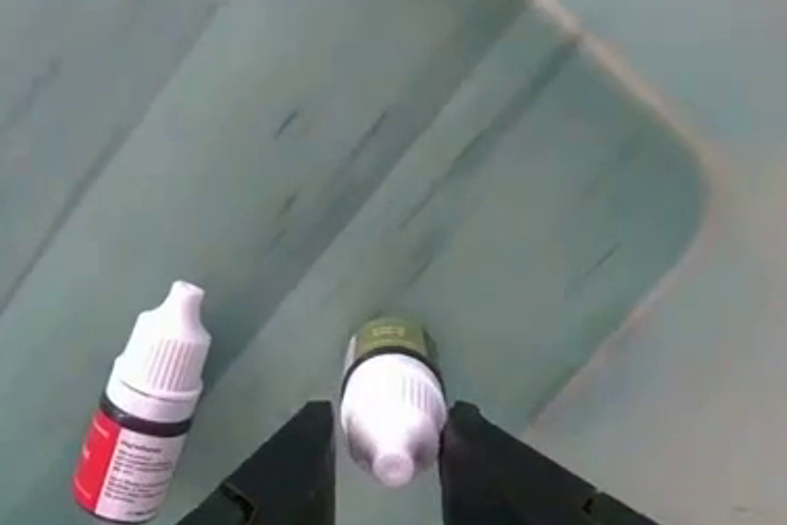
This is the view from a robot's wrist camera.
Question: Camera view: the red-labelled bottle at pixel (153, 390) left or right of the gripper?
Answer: Should be left.

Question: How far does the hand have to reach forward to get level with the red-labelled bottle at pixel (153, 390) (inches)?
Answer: About 0.6 in along the axis.

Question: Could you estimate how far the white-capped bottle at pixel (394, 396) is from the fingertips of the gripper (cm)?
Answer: That's about 1.0 cm.

